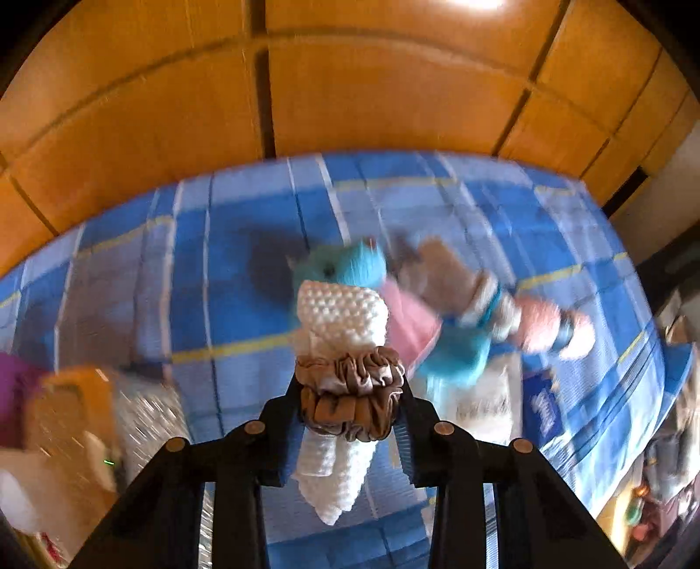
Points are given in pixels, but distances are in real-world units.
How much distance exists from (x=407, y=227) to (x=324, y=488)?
0.800 feet

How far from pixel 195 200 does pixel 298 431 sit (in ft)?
0.913

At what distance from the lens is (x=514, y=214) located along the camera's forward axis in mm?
304

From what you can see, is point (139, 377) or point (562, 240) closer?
point (139, 377)

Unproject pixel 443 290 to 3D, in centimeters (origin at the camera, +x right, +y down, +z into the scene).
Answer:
(8.0, -1.2, 21.4)

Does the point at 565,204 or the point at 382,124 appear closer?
the point at 382,124

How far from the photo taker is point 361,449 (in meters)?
0.102

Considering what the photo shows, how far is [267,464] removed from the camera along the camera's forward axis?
63 millimetres

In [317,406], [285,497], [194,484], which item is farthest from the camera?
[285,497]

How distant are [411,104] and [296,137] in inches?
6.17

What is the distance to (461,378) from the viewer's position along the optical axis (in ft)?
0.567

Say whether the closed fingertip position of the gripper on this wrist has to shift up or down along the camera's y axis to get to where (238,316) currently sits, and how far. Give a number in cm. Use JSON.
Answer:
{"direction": "up", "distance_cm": 2.6}

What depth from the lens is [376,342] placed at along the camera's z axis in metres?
0.108

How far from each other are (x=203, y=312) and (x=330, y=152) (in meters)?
0.257

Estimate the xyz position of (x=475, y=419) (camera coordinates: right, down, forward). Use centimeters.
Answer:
(9.2, 8.1, 16.5)

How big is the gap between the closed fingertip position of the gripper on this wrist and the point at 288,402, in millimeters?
44

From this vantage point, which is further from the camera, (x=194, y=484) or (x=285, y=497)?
(x=285, y=497)

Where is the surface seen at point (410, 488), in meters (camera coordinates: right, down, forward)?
(0.049, 0.142, 0.169)

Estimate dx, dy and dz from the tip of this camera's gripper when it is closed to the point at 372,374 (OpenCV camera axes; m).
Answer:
(0.009, -0.009, -0.033)

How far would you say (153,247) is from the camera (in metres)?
0.222

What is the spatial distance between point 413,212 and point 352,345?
0.714 ft

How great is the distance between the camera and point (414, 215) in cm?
27.5

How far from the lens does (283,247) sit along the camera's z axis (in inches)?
9.40

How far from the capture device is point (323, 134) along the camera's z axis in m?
0.296

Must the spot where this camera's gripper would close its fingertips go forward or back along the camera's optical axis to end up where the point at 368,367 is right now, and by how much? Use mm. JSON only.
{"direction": "back", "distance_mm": 31}

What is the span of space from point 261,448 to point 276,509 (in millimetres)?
135

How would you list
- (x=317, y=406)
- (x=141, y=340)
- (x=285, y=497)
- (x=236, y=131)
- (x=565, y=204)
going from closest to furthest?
(x=317, y=406)
(x=285, y=497)
(x=141, y=340)
(x=236, y=131)
(x=565, y=204)
